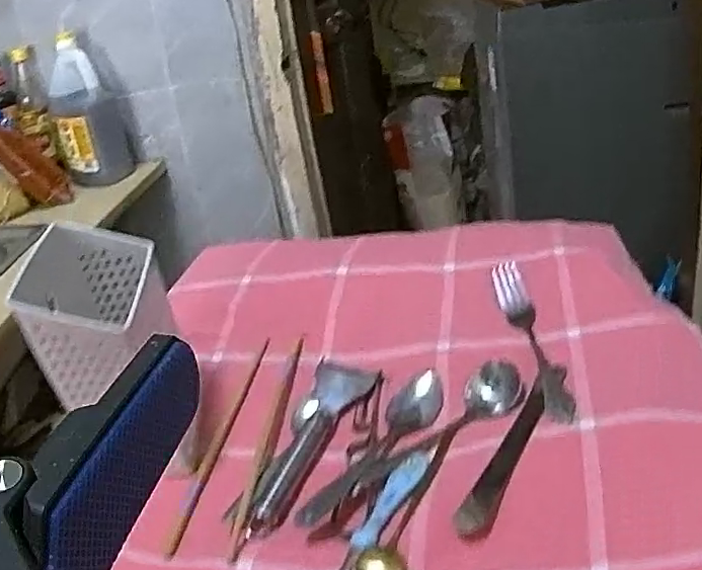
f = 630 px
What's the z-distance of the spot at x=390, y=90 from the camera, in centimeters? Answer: Around 201.0 cm.
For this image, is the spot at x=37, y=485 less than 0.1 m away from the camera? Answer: yes
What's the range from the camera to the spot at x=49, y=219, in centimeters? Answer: Depth: 89.1 cm.
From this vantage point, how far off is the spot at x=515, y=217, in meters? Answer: I'd estimate 1.376 m.
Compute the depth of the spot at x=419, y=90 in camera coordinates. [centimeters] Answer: About 206.5 cm from the camera.
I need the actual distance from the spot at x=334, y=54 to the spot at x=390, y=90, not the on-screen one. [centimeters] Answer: Roughly 39.8 cm in a straight line.
